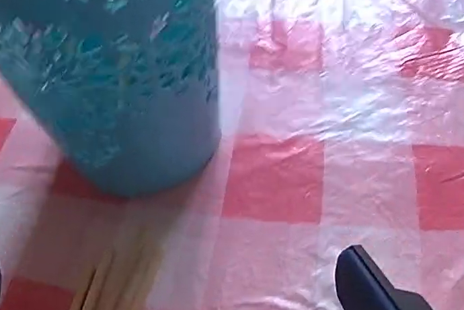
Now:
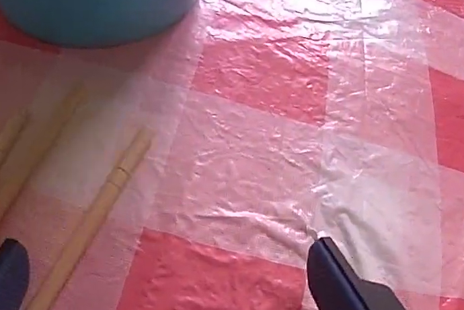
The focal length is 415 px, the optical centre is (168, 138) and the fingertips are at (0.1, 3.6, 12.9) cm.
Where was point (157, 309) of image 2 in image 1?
out of view
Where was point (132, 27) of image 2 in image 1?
[174, 176]
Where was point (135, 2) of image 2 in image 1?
[170, 164]
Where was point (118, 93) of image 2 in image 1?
[171, 227]
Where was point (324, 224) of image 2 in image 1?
[321, 296]
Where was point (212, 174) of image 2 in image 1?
[239, 276]
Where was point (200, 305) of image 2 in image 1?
out of view
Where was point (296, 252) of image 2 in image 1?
out of view
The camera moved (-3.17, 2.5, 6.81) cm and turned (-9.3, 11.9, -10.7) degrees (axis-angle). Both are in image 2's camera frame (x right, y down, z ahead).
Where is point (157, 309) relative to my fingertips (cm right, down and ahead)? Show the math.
Match in image 1: out of view, so can't triangulate
Depth ~ 11.6 cm
Right of the camera ~ -0.4 cm
Down from the camera ~ 5.1 cm
From the fingertips = (right, down, depth) - fingertips = (-0.4, 5.1, 11.6) - (0.1, 3.6, 12.9) = (-0.5, 1.5, -1.3) cm
Between the fingers? maybe
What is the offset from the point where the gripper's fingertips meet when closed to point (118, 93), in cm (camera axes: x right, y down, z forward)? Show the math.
Match in image 1: (171, 227)
Lens distortion: small
With the camera's turn undone = (171, 227) rotated by (9.3, -11.9, 10.7) degrees = (74, 151)
Shift in y = 151 - 93 = 58 px
Pixels from centre = 151 - 138 = 13 px
Depth = (focal length * move down - pixels from centre * move ahead) / shift = (415 * 2.5 - 13 * 6.81) / 58 = (1037.5 - 88.53) / 58 = 948.97 / 58 = 16.4 cm
Right of the camera = (x - centre x) * depth / focal length = (118 - 168) * 16.4 / 415 = -2.0 cm
Down from the camera = (y - centre y) * depth / focal length = (93 - 138) * 16.4 / 415 = -1.8 cm
From the fingertips = (right, down, depth) - fingertips = (-2.0, -1.8, 16.4) - (0.1, 3.6, 12.9) = (-2.1, -5.4, 3.5) cm
Between the fingers? no
